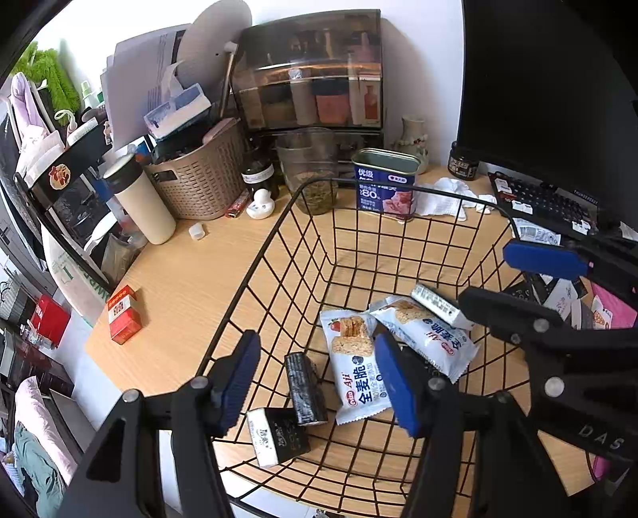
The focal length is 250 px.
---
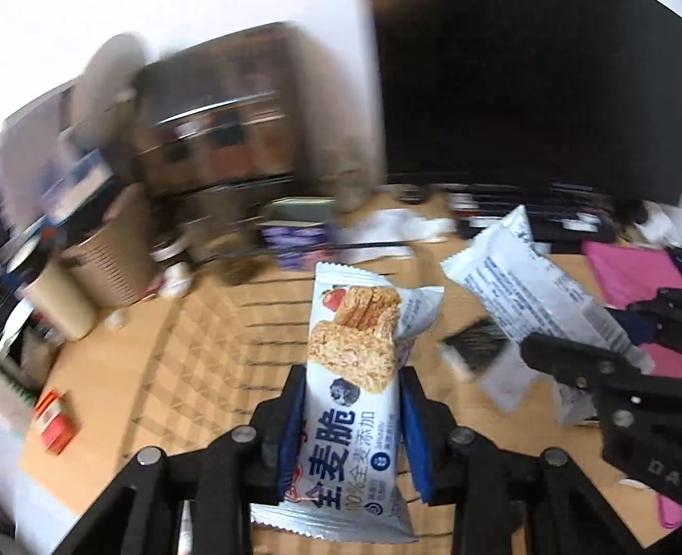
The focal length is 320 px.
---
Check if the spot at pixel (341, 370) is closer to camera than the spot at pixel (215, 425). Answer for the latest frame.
yes
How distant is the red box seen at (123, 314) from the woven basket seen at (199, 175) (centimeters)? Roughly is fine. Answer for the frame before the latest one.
25
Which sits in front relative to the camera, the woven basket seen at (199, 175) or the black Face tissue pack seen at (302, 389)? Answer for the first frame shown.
black Face tissue pack
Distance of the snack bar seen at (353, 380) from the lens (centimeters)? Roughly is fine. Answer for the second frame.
10
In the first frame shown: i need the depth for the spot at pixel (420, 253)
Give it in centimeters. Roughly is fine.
31
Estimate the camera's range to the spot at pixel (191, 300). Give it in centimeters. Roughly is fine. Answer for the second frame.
42
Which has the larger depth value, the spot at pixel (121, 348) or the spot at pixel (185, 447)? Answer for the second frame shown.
spot at pixel (121, 348)
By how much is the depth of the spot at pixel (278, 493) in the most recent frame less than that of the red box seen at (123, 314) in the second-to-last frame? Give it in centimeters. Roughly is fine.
22
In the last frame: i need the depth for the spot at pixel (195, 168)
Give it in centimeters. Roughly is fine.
39
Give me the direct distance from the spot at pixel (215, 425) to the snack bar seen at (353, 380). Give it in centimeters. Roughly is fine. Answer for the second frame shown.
25
